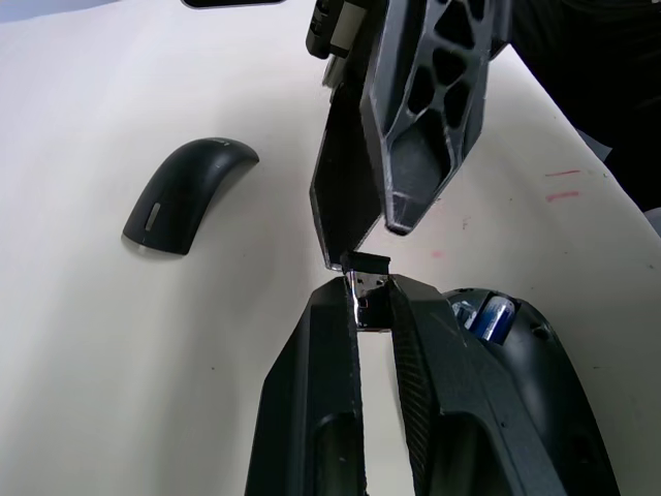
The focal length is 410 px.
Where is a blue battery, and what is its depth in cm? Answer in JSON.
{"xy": [488, 316], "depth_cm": 18.1}
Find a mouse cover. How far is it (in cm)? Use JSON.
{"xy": [189, 191], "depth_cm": 27.0}
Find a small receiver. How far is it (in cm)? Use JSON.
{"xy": [369, 298], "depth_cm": 9.6}
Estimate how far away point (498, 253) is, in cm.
23.2
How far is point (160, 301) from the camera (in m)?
0.25
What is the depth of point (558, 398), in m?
0.15
